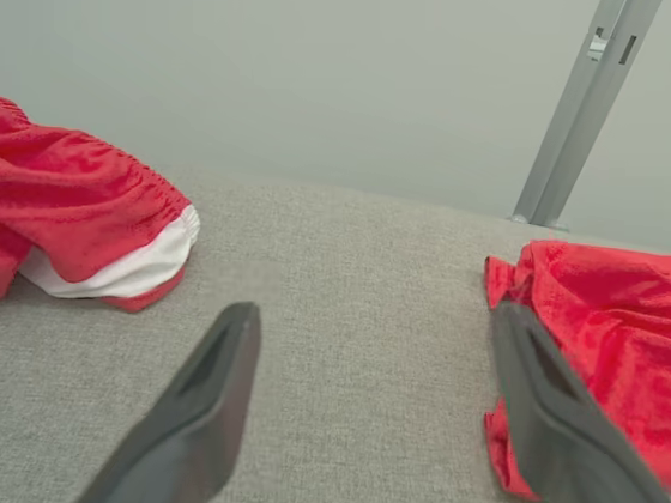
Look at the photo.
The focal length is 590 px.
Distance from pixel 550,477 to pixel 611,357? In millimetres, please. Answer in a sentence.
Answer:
In the real scene, pixel 611,357 and pixel 550,477 are separated by 233 mm, point to point.
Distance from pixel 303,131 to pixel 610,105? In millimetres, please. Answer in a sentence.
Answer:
In the real scene, pixel 610,105 and pixel 303,131 are separated by 398 mm, point to point.
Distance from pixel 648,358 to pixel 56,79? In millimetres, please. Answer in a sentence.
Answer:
In the real scene, pixel 56,79 and pixel 648,358 are separated by 706 mm, point to point.
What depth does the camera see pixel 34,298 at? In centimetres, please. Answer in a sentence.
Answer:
The range from the camera to pixel 34,298 is 29.4 cm.
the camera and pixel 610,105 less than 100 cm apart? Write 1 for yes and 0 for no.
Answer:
1
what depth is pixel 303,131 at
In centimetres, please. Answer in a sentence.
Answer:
The distance from the camera to pixel 303,131 is 76.0 cm.
